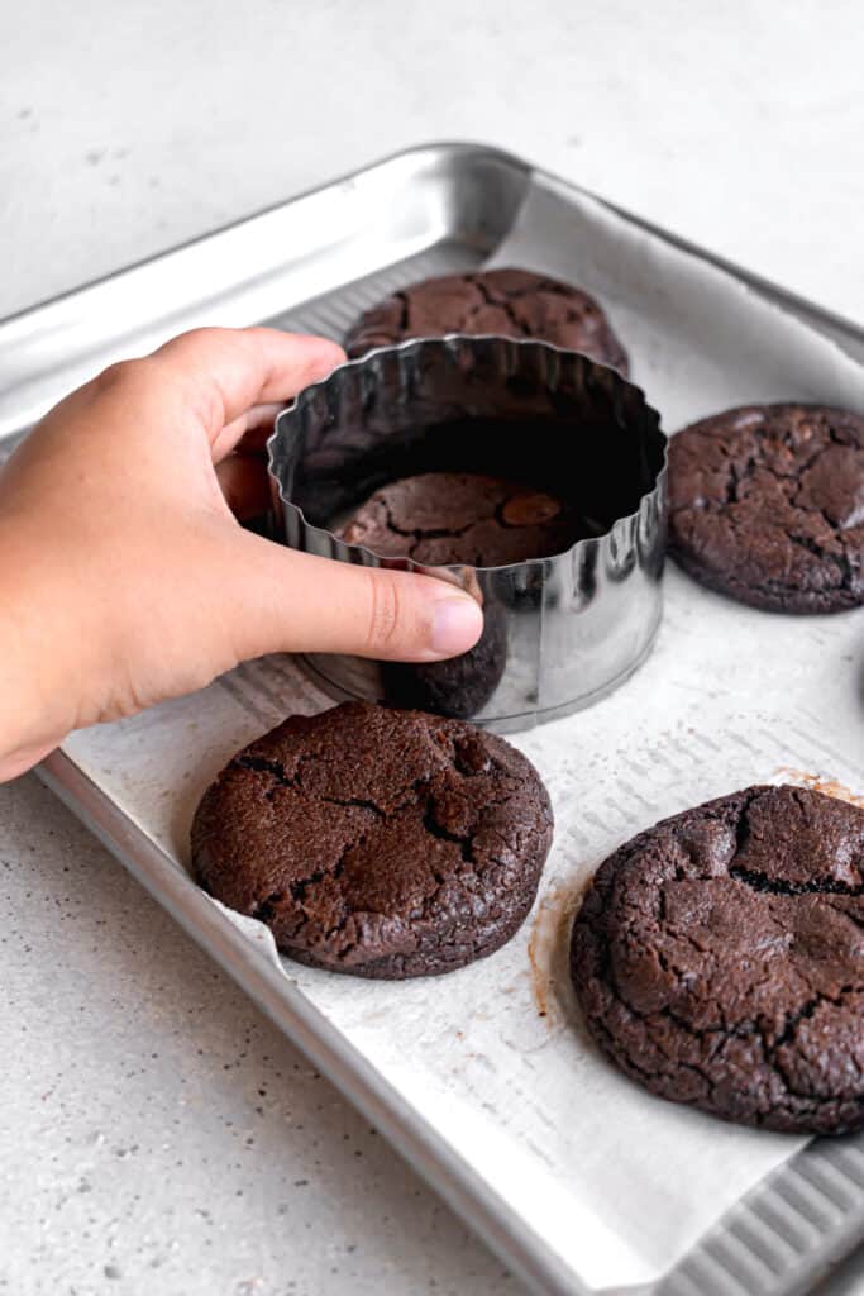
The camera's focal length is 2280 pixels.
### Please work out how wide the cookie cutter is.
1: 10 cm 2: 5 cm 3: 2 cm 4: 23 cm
1

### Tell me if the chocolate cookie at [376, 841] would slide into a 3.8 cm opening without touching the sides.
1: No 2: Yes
1

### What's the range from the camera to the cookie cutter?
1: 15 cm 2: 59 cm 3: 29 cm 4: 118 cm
2

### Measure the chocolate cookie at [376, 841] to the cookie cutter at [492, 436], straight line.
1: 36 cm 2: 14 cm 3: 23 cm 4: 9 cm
2

